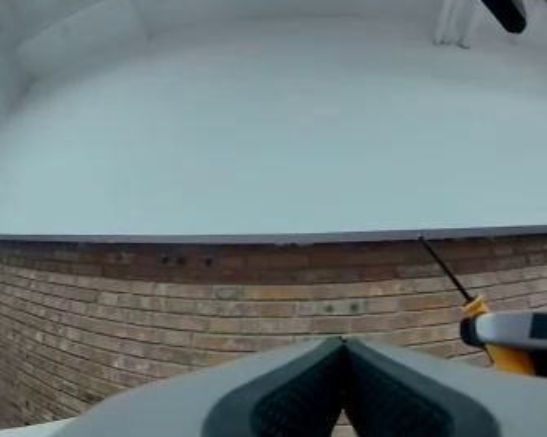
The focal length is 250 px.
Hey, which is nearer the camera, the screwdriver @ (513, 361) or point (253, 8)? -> the screwdriver @ (513, 361)
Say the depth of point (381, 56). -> roughly 118.3 centimetres
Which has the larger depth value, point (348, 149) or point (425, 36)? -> point (425, 36)
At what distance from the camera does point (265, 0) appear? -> roughly 147.4 centimetres
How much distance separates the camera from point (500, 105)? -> roughly 89.6 centimetres
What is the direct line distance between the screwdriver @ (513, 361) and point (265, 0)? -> roughly 218.4 centimetres
